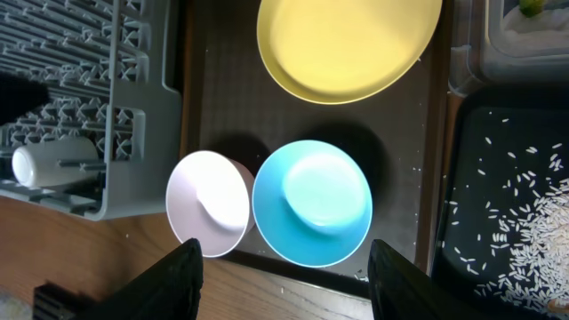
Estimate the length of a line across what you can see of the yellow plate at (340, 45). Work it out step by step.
True size ≈ 16.7 cm
Edges: (260, 52), (421, 52)
Size in pixels = 421 - 260 = 161 px
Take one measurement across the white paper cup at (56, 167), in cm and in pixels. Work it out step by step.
True size ≈ 6.3 cm
Edges: (51, 141), (59, 184)
Size in pixels = sqrt((59 - 51)^2 + (184 - 141)^2) = 44 px
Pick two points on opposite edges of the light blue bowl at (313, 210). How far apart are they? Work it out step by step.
True size ≈ 12.0 cm
Edges: (268, 159), (356, 248)
Size in pixels = sqrt((356 - 268)^2 + (248 - 159)^2) = 125 px
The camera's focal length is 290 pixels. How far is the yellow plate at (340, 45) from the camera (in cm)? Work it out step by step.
Distance from the camera = focal length * true size / size in pixels = 290 * 16.7 / 161 = 30.1 cm
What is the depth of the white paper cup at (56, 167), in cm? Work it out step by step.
Distance from the camera = focal length * true size / size in pixels = 290 * 6.3 / 44 = 41.5 cm
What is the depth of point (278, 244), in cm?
29.2
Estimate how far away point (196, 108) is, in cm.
39.1
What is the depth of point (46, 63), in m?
0.499
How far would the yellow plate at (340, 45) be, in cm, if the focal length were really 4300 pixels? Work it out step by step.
Distance from the camera = focal length * true size / size in pixels = 4300 * 16.7 / 161 = 446.0 cm
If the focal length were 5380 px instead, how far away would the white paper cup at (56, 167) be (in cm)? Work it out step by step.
Distance from the camera = focal length * true size / size in pixels = 5380 * 6.3 / 44 = 770.3 cm
